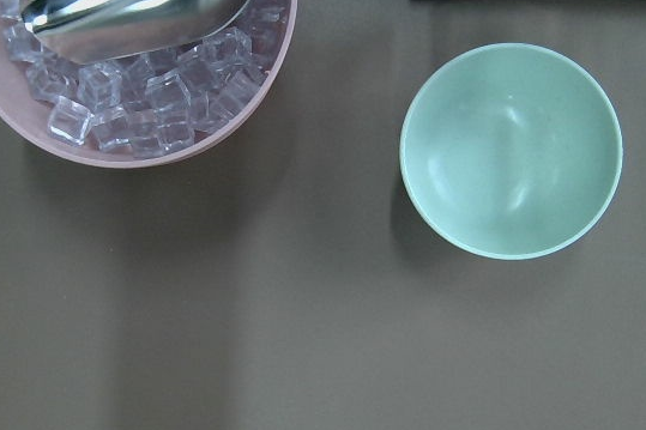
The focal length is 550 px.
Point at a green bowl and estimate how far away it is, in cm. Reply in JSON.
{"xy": [512, 146], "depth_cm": 39.3}
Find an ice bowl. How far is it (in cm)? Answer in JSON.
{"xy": [1, 80], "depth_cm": 34.7}
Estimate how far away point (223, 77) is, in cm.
35.0
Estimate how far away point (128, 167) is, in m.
0.319
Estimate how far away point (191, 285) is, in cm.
41.1
